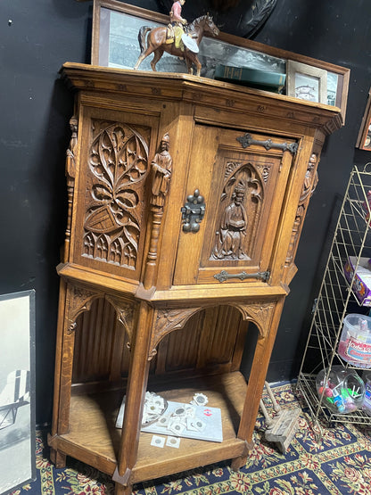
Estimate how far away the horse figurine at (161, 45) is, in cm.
132.8
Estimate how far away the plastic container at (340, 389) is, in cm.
228.1
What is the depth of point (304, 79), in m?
1.785
